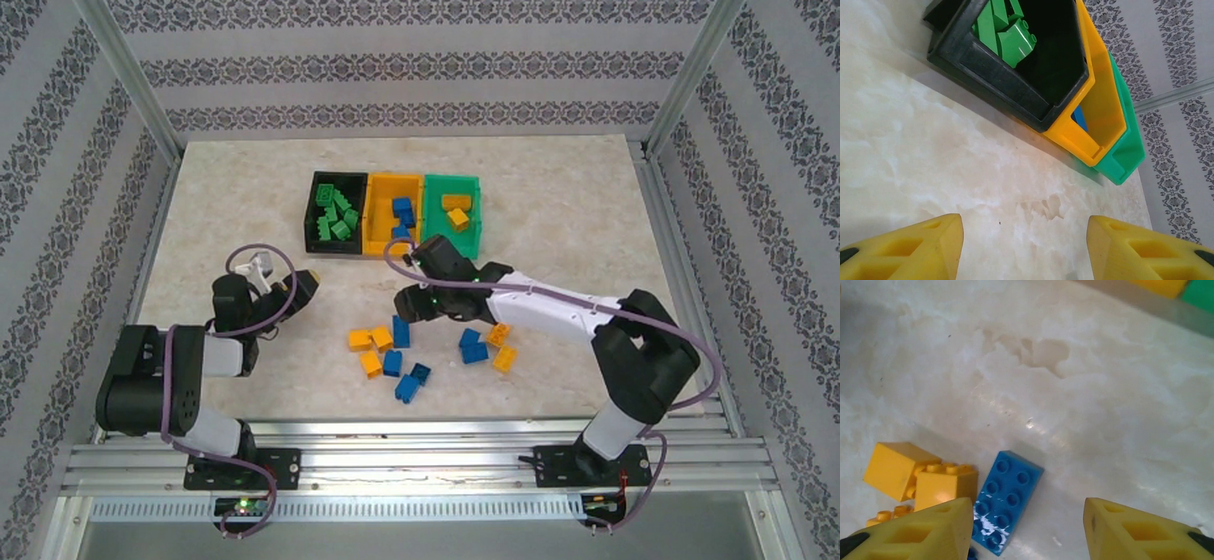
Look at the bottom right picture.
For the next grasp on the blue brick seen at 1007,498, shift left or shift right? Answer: left
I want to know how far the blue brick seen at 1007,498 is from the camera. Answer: about 15.2 centimeters
